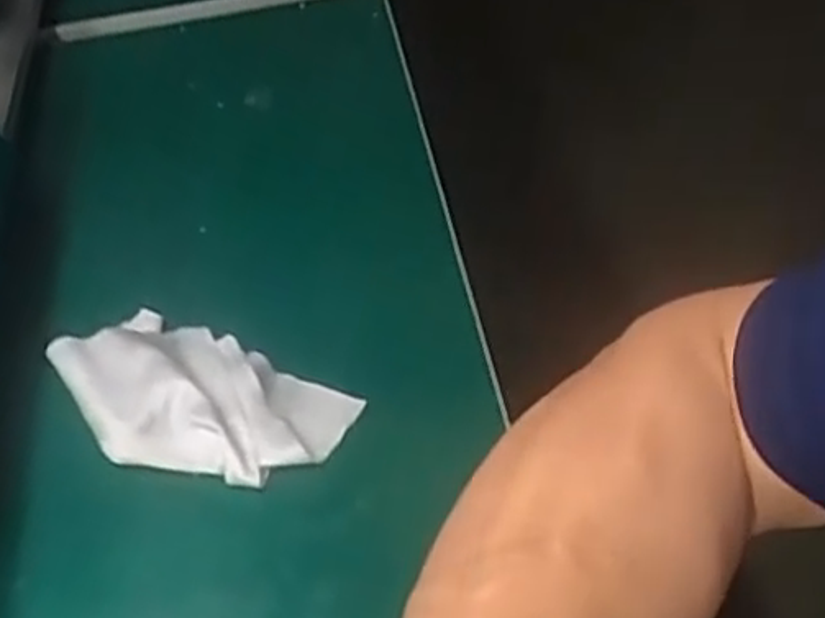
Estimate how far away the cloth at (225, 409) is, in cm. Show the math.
Opposite edges: (44, 352), (335, 450)
Actual span ≈ 12.8 cm
Span in the image = sqrt((335 - 44)^2 + (450 - 352)^2) = 307 px
Focal length ≈ 1070 px
Depth = focal length * actual span / span in the image = 1070 * 12.8 / 307 = 44.6 cm
